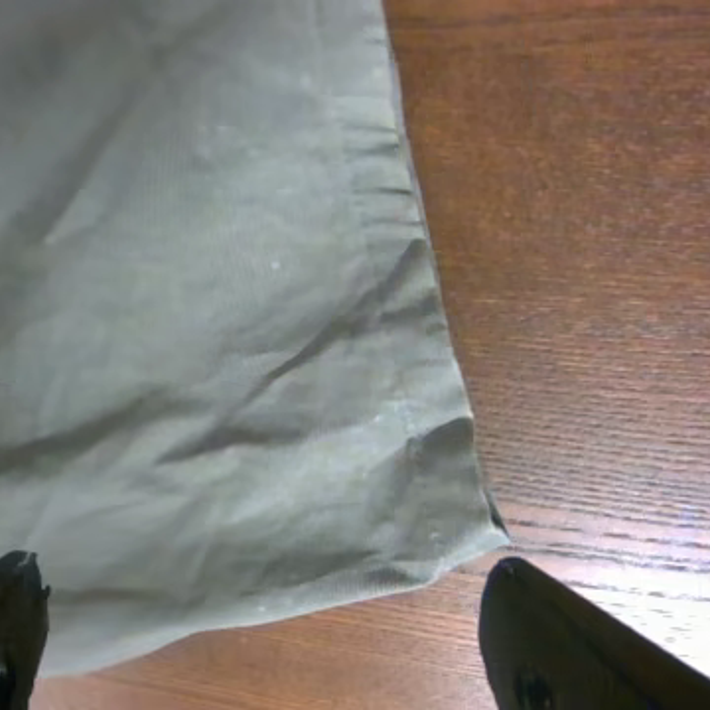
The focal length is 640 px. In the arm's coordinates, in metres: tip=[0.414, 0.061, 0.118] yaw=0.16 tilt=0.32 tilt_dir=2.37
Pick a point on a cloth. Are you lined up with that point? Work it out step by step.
Cloth: pixel (42, 324)
Where the gripper would land: (337, 392)
Gap right in the image ≈ -0.110 m
Gap up in the image ≈ 0.020 m
Image right, in the arm's axes = (cos(yaw), sin(yaw)) = (cos(0.16), sin(0.16)) = (0.987, 0.159)
Image up, in the arm's axes = (-sin(yaw), cos(yaw)) = (-0.159, 0.987)
Move = gap right * image right + gap up * image up = -0.110 * (0.987, 0.159) + 0.020 * (-0.159, 0.987) = (-0.112, 0.002) m
Target = tip + move = (0.414, 0.061) + (-0.112, 0.002) = (0.302, 0.063) m
Distance to move = sqrt((-0.112)^2 + 0.002^2) = 0.112 m
Lined up (within 0.02 m)? 0.112 >= 0.02, so no
